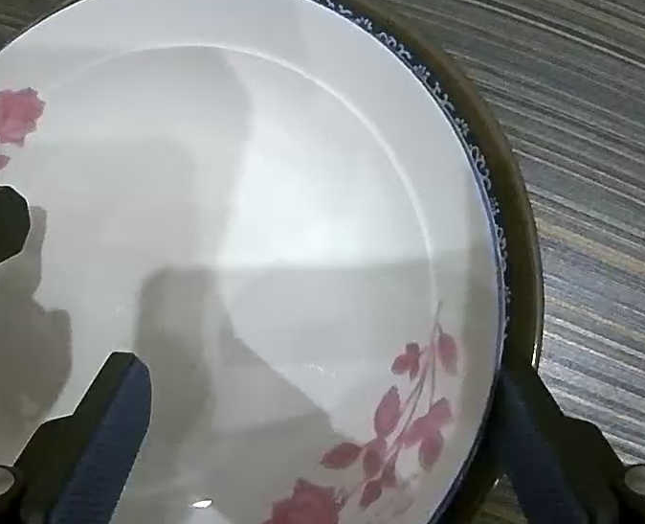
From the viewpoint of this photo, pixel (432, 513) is 0.115 m away.
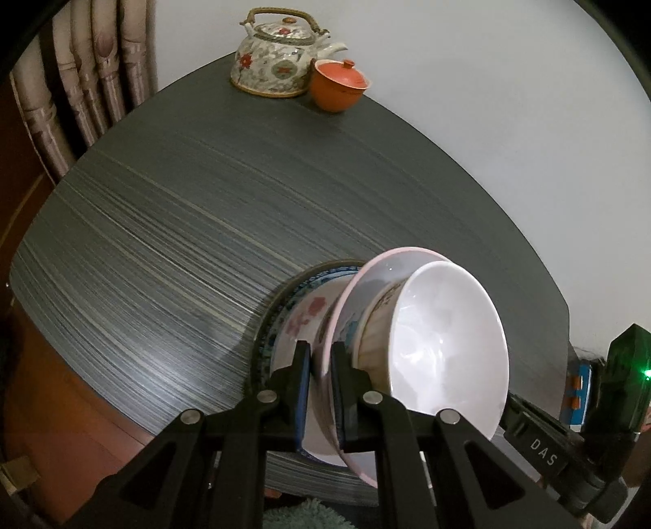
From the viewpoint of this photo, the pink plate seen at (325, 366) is 0.103 m away.
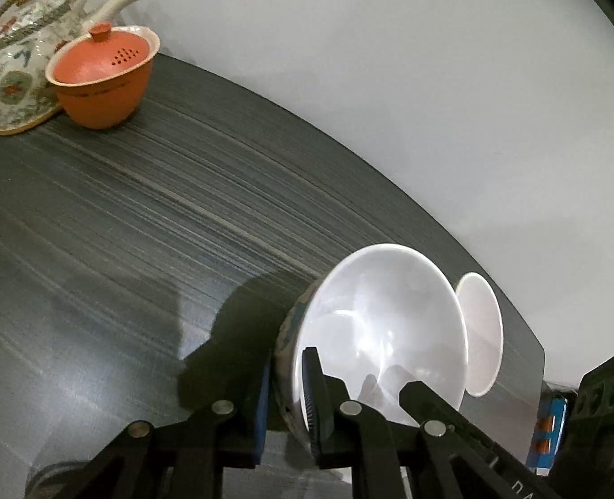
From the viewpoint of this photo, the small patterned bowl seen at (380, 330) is 0.172 m away.
